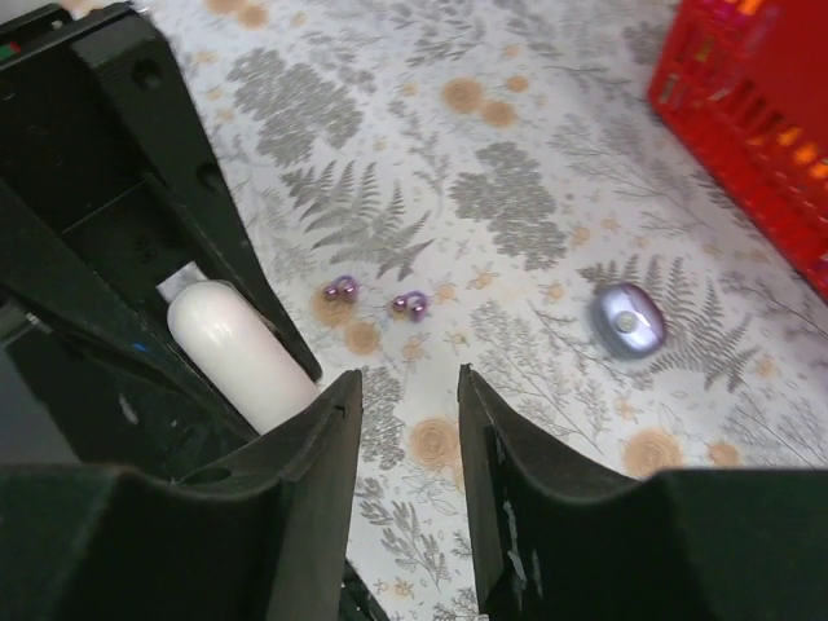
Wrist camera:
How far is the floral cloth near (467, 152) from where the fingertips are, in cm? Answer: ~37.1 centimetres.
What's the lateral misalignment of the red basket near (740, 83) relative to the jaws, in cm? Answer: Right by 23.7 centimetres.
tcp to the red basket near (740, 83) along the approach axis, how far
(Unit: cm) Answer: ~28.5 centimetres.
